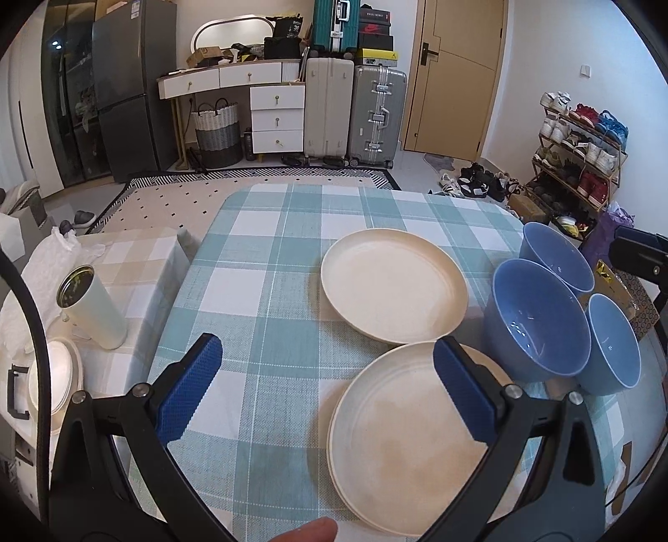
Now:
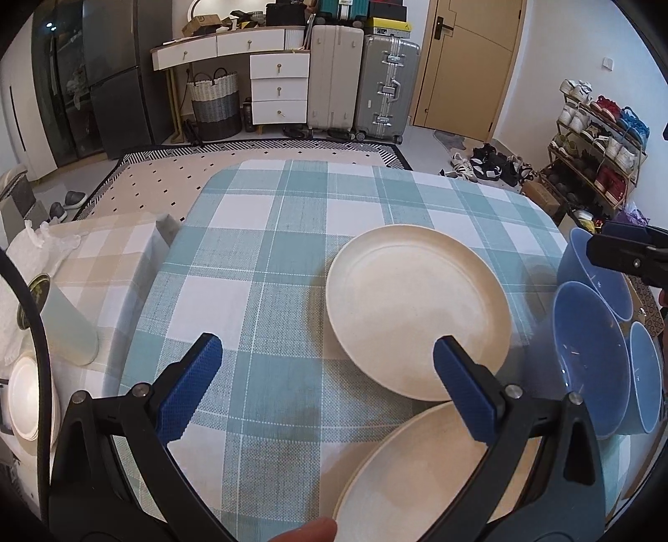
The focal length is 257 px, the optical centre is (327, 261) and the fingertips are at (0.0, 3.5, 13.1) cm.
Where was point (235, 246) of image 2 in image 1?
[252, 247]
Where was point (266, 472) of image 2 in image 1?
[276, 403]
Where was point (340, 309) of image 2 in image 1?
[332, 287]
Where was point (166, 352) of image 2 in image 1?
[199, 320]
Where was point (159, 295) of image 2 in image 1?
[193, 282]
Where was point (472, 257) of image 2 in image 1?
[438, 252]
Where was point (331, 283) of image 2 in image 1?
[325, 268]
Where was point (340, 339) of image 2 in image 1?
[332, 306]
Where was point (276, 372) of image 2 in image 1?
[285, 330]
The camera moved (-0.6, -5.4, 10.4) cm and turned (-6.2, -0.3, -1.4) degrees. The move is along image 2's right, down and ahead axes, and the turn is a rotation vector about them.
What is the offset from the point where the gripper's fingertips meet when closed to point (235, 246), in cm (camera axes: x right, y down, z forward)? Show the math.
Match in image 1: (252, 247)
Lens distortion: small
Corrected for the turn = (252, 247) rotated by (6.2, 0.3, 1.4) degrees = (253, 217)
Parallax in y = 217 - 246 = -29 px
Pixels from centre = 217 - 261 = -44 px
Depth = (focal length · move down - pixels from centre · move ahead) / parallax = (257 · (-5.4) - (-44) · 10.4) / (-29) = (-1387.8 - (-457.6)) / (-29) = -930.2 / (-29) = 32.1 cm
Right of the camera ≈ -12.1 cm
Down from the camera ≈ -2.1 cm
Offset = (right, down, depth) - fingertips = (-12.1, -2.1, 32.1) - (0.0, 3.5, 13.1) = (-12.1, -5.6, 19.0) cm
Between the fingers? no
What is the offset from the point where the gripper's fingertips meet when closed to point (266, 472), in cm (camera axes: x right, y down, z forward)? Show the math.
Match in image 1: (276, 403)
Lens distortion: too large to triangulate
Depth ≈ 16.1 cm
Right of the camera ≈ -5.3 cm
Down from the camera ≈ 18.3 cm
Offset = (right, down, depth) - fingertips = (-5.3, 18.3, 16.1) - (0.0, 3.5, 13.1) = (-5.3, 14.8, 3.0) cm
Between the fingers? no
